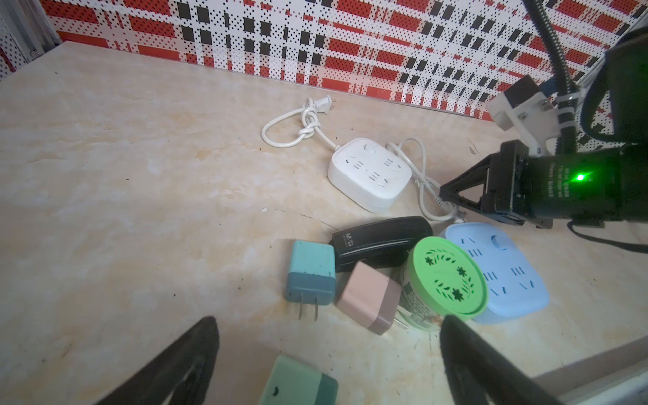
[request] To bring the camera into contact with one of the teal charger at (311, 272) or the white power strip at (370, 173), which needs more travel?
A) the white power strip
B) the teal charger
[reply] A
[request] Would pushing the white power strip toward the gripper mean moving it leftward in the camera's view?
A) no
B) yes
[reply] B
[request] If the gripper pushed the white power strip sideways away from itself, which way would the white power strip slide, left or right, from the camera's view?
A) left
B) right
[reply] B
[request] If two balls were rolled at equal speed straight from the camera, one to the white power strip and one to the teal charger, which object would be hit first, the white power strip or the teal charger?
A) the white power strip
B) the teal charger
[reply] B
